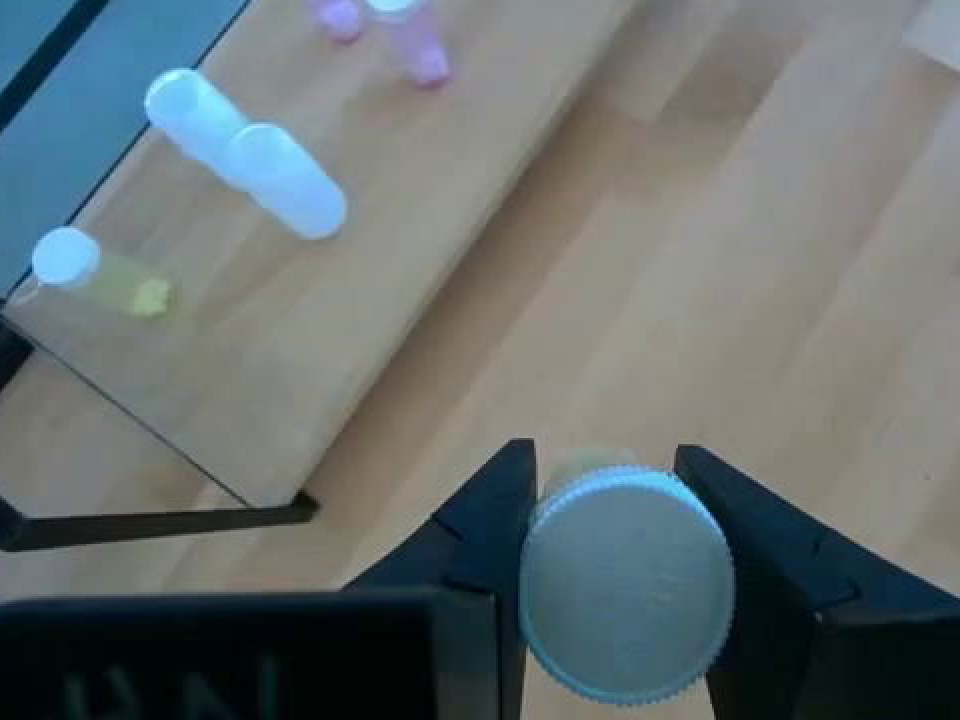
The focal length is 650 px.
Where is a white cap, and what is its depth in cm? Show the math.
Location: (67, 251)
Endpoints: (33, 257), (101, 257)
Apparent span = 101 − 33 = 68 px
Real span ≈ 2.8 cm
Distance = focal length × real span ÷ apparent span = 650 × 2.8 ÷ 68 = 26.8 cm
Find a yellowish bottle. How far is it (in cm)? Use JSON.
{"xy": [107, 279], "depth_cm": 29.9}
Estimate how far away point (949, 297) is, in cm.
34.9
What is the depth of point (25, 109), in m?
1.493
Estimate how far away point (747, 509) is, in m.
0.078
